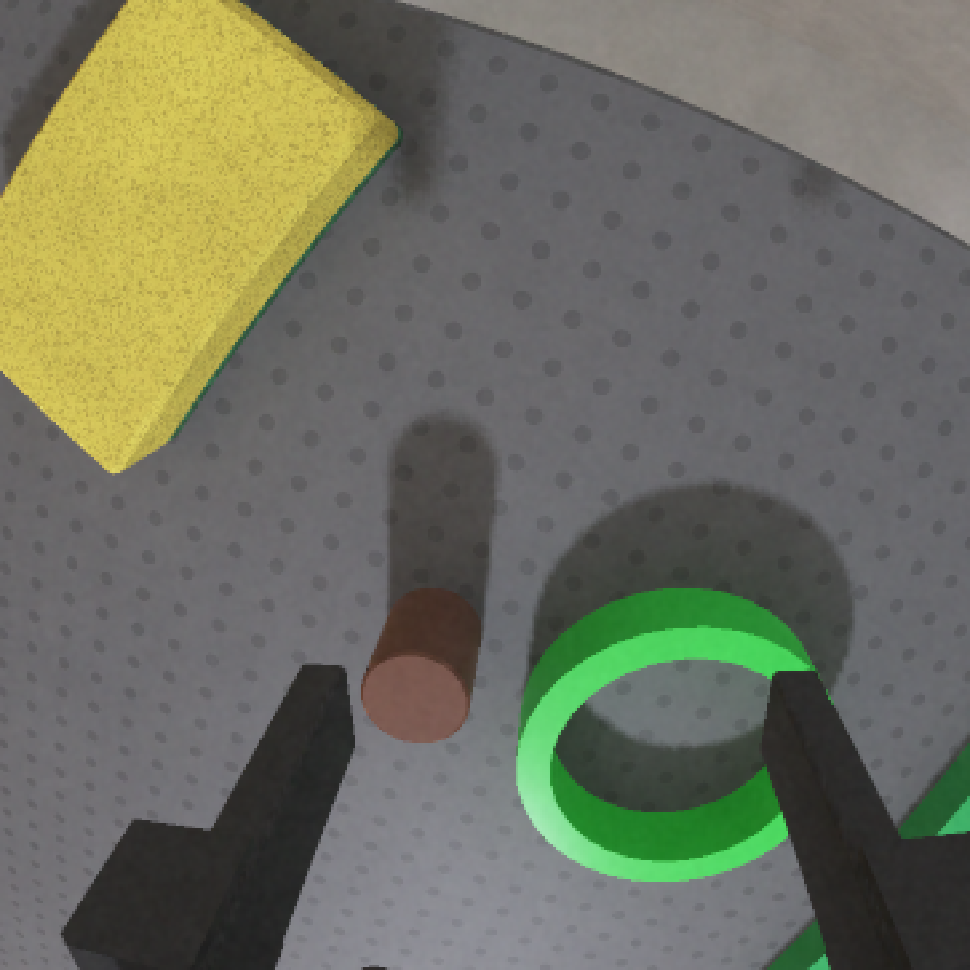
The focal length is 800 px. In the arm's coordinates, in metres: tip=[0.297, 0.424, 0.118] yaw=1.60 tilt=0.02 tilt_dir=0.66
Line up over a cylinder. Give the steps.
Cylinder: pixel (423, 666)
Where the gripper would land: (557, 558)
Gap right in the image ≈ -0.032 m
Gap up in the image ≈ -0.012 m
Image right, in the arm's axes = (cos(yaw), sin(yaw)) = (cos(1.60), sin(1.60)) = (-0.029, 1.000)
Image up, in the arm's axes = (-sin(yaw), cos(yaw)) = (-1.000, -0.029)
Move = gap right × image right + gap up × image up = -0.032 × (-0.029, 1.000) + (-0.012) × (-1.000, -0.029) = (0.013, -0.032) m
Goal = tip + move = (0.297, 0.424) + (0.013, -0.032) = (0.310, 0.392) m
Length of the move = √(0.013² + (-0.032)²) = 0.035 m
Lined up before moving (within 0.02 m)? 0.035 ≥ 0.02, so no
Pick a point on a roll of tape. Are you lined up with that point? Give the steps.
Roll of tape: pixel (607, 656)
Where the gripper would land: (557, 558)
Gap right in the image ≈ 0.013 m
Gap up in the image ≈ -0.017 m
Image right, in the arm's axes = (cos(yaw), sin(yaw)) = (cos(1.60), sin(1.60)) = (-0.029, 1.000)
Image up, in the arm's axes = (-sin(yaw), cos(yaw)) = (-1.000, -0.029)
Move = gap right × image right + gap up × image up = 0.013 × (-0.029, 1.000) + (-0.017) × (-1.000, -0.029) = (0.017, 0.013) m
Goal = tip + move = (0.297, 0.424) + (0.017, 0.013) = (0.314, 0.437) m
Length of the move = √(0.017² + 0.013²) = 0.021 m
Lined up (within 0.02 m)? 0.021 ≥ 0.02, so no
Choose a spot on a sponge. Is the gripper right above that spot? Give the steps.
Sponge: pixel (161, 212)
Where the gripper would land: (557, 558)
Gap right in the image ≈ -0.089 m
Gap up in the image ≈ 0.099 m
Image right, in the arm's axes = (cos(yaw), sin(yaw)) = (cos(1.60), sin(1.60)) = (-0.029, 1.000)
Image up, in the arm's axes = (-sin(yaw), cos(yaw)) = (-1.000, -0.029)
Move = gap right × image right + gap up × image up = -0.089 × (-0.029, 1.000) + 0.099 × (-1.000, -0.029) = (-0.096, -0.092) m
Goal = tip + move = (0.297, 0.424) + (-0.096, -0.092) = (0.201, 0.332) m
Length of the move = √((-0.096)² + (-0.092)²) = 0.133 m
Lined up (within 0.02 m)? 0.133 ≥ 0.02, so no
